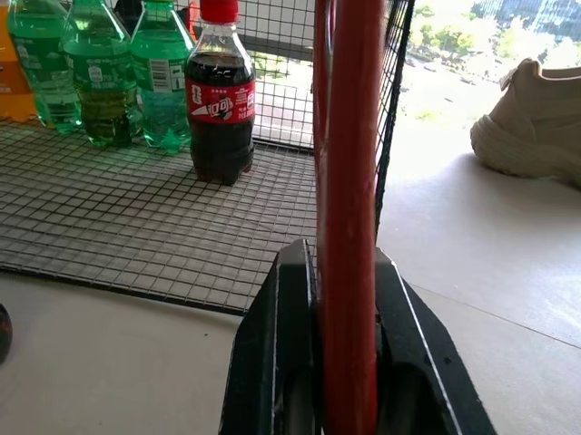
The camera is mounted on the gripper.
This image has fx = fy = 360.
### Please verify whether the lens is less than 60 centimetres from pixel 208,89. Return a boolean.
true

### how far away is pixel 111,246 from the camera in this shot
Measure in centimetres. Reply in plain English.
In camera coordinates, pixel 111,246 has a depth of 25.8 centimetres.

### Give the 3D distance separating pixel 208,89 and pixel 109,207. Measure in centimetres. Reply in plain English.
Measured in 3D, the distance from pixel 208,89 to pixel 109,207 is 12.7 centimetres.

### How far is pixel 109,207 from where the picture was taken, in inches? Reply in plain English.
Relative to the camera, pixel 109,207 sits at a depth of 11.5 inches.

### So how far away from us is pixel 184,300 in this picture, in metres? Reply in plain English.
The distance between the lens and pixel 184,300 is 0.225 metres.

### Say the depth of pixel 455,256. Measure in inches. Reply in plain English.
Relative to the camera, pixel 455,256 sits at a depth of 11.8 inches.

